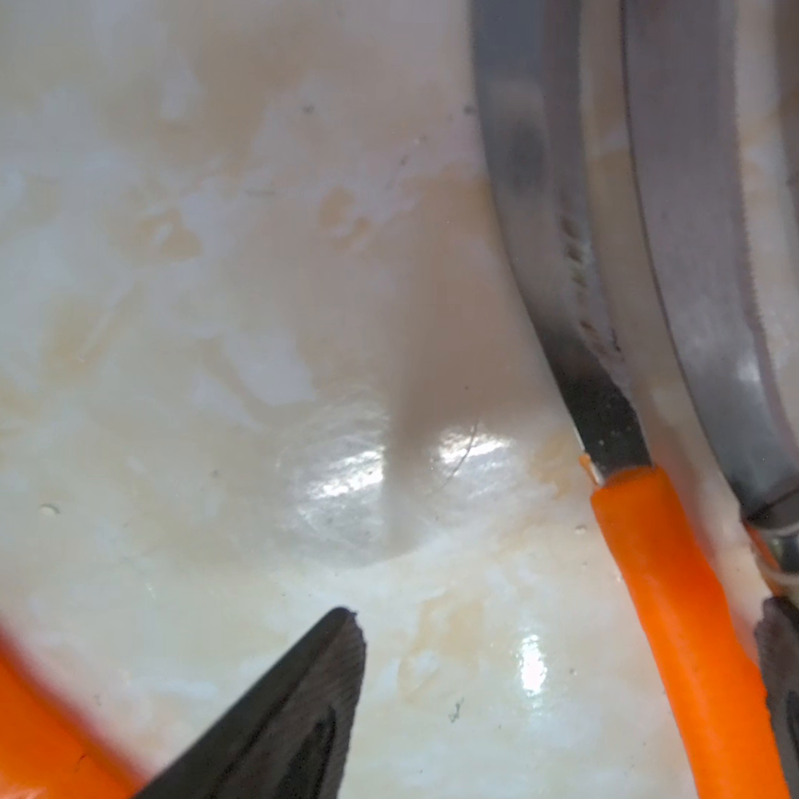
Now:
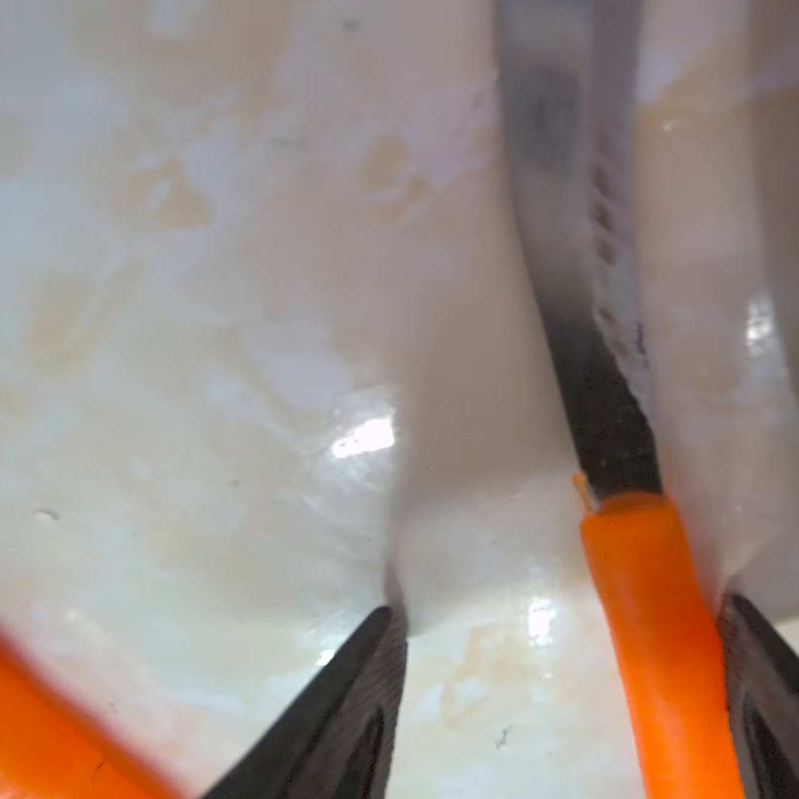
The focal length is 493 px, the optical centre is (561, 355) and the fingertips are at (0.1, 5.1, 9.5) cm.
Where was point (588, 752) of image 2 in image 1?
[534, 722]
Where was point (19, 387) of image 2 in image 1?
[34, 394]
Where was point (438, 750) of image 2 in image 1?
[397, 728]
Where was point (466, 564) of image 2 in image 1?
[422, 538]
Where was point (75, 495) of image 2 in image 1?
[75, 491]
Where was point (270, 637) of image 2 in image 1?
[244, 620]
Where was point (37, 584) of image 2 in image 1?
[35, 577]
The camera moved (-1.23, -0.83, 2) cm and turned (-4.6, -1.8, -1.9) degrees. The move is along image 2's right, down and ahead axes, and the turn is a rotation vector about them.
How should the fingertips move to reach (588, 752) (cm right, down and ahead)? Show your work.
Match in image 1: (534, 722)
Lens distortion: small
Corrected for the turn = (534, 722) rotated by (4.6, 1.8, 1.9) degrees = (540, 663)
Shift in y = 663 − 752 = -89 px
Pixels from centre = 663 − 355 = 308 px
Depth = (focal length × move down − pixels from centre × move ahead) / shift = (493 × (-0.83) − 308 × 2) / (-89) = (-409.19 − 616) / (-89) = -1025.19 / (-89) = 11.5 cm
Right of the camera ≈ 0.6 cm
Down from the camera ≈ 8.7 cm
Offset = (right, down, depth) − fingertips = (0.6, 8.7, 11.5) − (0.1, 5.1, 9.5) = (0.5, 3.6, 2.0) cm
Between the fingers? no
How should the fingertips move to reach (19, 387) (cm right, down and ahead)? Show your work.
Match in image 1: (34, 394)
Lens distortion: small
Corrected for the turn = (34, 394) rotated by (4.6, 1.8, 1.9) degrees = (67, 337)
Shift in y = 337 − 387 = -50 px
Pixels from centre = 337 − 355 = -18 px
Depth = (focal length × move down − pixels from centre × move ahead) / shift = (493 × (-0.83) − (-18) × 2) / (-50) = (-409.19 − (-36)) / (-50) = -373.19 / (-50) = 7.5 cm
Right of the camera = (x − centre x) × depth / focal length = (19 − 561) × 7.5 / 493 = -8.2 cm
Down from the camera = (y − centre y) × depth / focal length = (387 − 355) × 7.5 / 493 = 0.5 cm
Offset = (right, down, depth) − fingertips = (-8.2, 0.5, 7.5) − (0.1, 5.1, 9.5) = (-8.3, -4.6, -2.0) cm
Between the fingers? no
